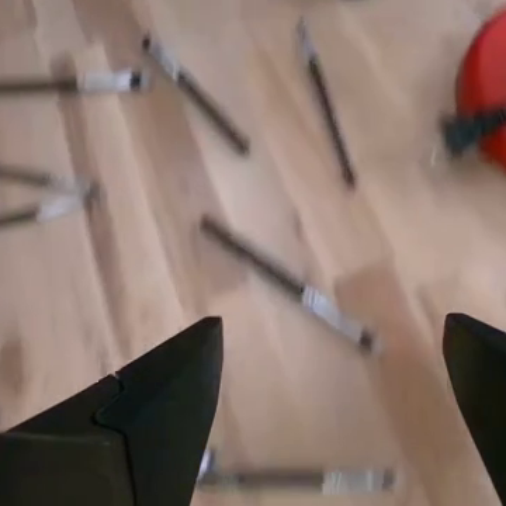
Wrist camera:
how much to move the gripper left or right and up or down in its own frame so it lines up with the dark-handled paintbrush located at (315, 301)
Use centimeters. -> left: 0.1, down: 6.5
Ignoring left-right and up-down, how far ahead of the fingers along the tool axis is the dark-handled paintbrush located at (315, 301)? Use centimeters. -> 14.5
